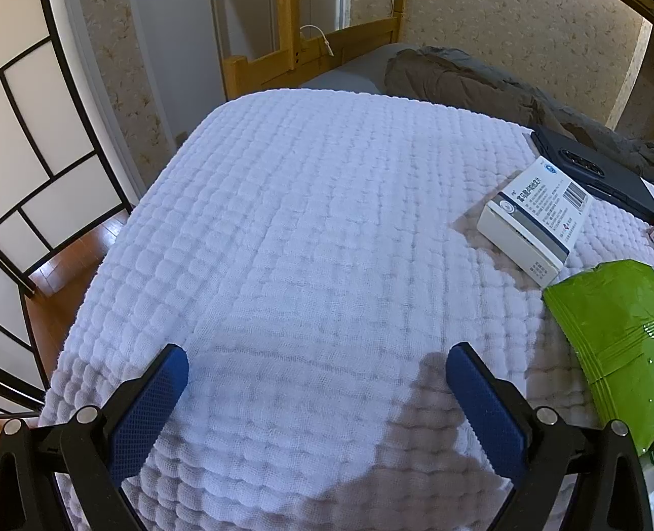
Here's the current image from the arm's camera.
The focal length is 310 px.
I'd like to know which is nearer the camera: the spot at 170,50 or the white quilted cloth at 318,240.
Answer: the white quilted cloth at 318,240
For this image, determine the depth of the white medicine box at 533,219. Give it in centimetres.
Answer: around 13.5 centimetres
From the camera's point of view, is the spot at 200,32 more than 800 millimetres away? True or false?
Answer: true
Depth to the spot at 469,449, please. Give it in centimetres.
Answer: around 9.2 centimetres
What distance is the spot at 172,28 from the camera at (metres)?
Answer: around 0.881 metres
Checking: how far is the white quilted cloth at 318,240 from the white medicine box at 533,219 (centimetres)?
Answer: around 11.2 centimetres
